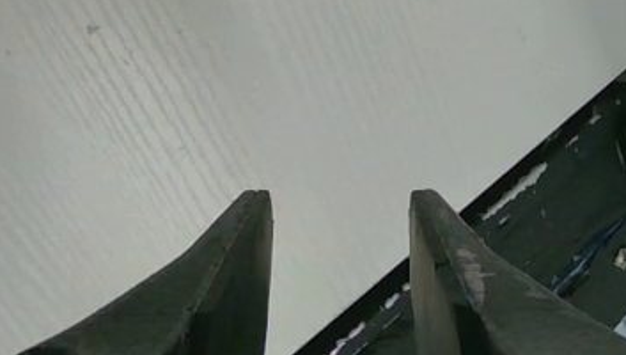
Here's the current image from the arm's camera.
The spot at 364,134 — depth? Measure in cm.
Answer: 31.9 centimeters
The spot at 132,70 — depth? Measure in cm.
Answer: 26.4 centimeters
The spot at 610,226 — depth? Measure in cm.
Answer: 40.9 centimeters
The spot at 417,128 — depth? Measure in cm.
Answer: 33.3 centimeters
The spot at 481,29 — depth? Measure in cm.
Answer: 34.4 centimeters
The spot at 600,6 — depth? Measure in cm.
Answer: 38.3 centimeters
